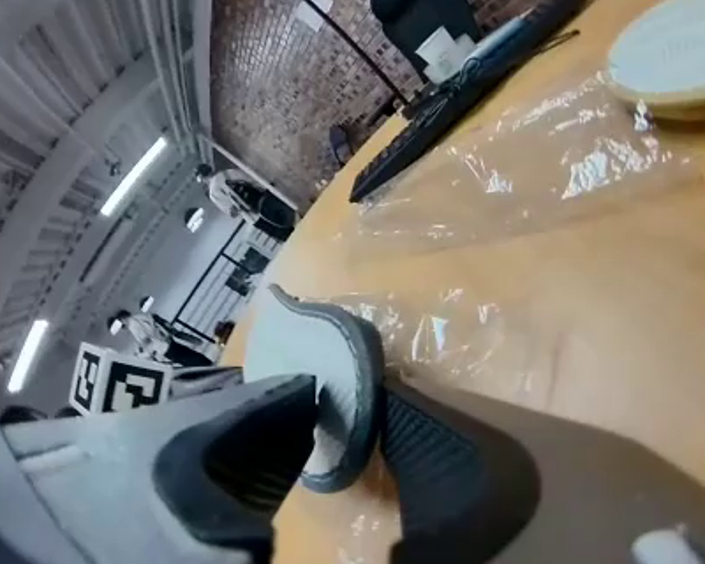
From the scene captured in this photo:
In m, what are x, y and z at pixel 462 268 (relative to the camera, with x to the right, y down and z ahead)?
(0.072, -0.008, 0.168)

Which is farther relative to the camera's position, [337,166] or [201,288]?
[201,288]

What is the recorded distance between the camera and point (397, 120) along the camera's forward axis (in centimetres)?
55.7

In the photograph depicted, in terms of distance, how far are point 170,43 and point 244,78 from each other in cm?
87.1

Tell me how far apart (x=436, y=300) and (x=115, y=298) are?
5779 mm

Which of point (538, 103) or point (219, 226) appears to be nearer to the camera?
point (538, 103)

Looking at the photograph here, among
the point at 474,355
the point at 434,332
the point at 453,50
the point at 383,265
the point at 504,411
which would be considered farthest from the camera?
the point at 453,50

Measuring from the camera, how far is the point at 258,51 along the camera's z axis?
181.9cm

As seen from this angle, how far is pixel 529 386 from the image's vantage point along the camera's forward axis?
10.0 cm

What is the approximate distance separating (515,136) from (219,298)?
5014 millimetres

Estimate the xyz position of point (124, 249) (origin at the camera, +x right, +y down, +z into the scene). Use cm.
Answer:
(-415.9, -47.6, 390.6)

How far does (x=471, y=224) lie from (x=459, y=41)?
43.2 centimetres

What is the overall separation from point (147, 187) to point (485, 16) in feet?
18.213

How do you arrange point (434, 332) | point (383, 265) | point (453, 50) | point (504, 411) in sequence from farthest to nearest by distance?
1. point (453, 50)
2. point (383, 265)
3. point (434, 332)
4. point (504, 411)

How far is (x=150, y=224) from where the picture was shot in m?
4.131

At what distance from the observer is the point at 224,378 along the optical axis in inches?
11.96

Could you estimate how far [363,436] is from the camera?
96mm

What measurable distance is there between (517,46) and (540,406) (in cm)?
36.4

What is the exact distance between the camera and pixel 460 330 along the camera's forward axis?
0.476 feet

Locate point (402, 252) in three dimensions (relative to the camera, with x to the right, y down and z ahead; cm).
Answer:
(4.5, -2.6, 23.3)

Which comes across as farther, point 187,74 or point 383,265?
point 187,74

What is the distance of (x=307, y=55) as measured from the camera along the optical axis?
1.671 meters

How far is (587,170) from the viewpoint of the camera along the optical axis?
0.382 feet
